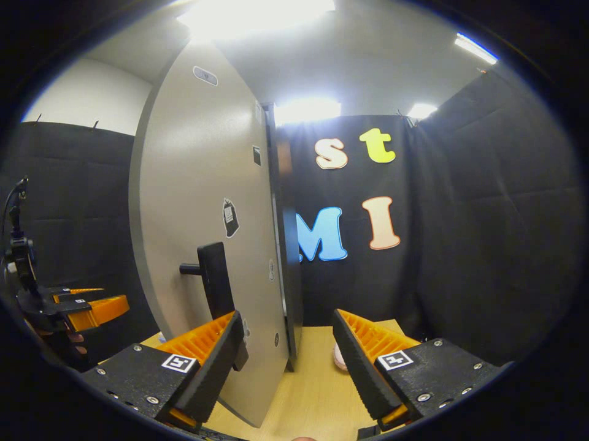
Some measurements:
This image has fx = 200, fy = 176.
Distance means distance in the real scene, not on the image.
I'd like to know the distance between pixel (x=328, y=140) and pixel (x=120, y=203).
124.6 cm

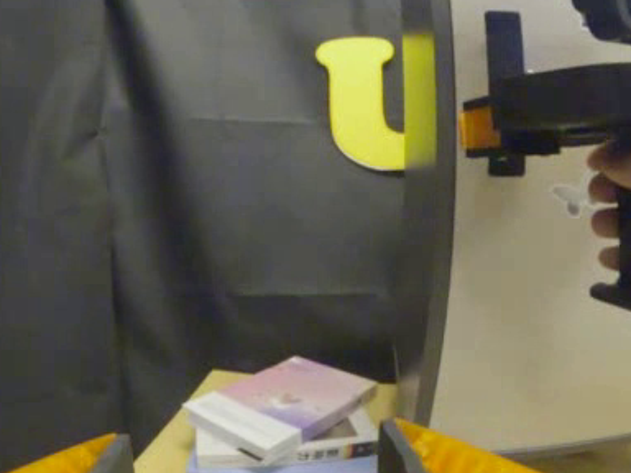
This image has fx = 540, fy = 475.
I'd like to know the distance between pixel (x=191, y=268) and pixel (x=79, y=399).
43.1 cm

